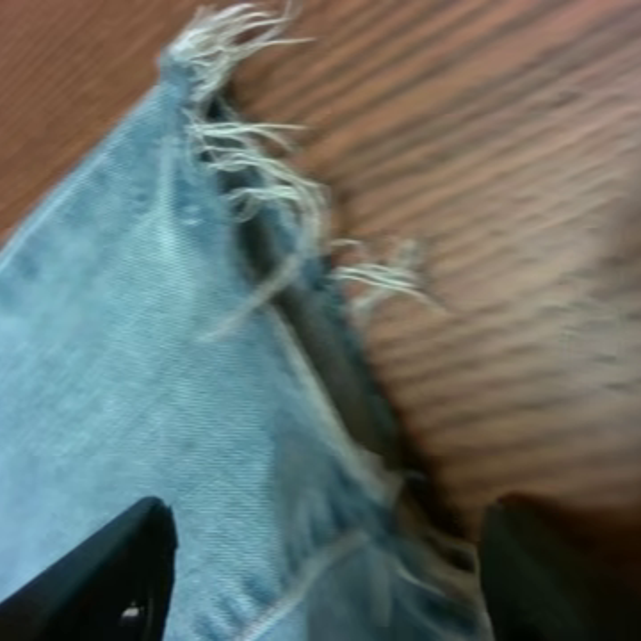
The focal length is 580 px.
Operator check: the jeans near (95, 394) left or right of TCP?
left
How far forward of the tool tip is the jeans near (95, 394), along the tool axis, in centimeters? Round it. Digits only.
6
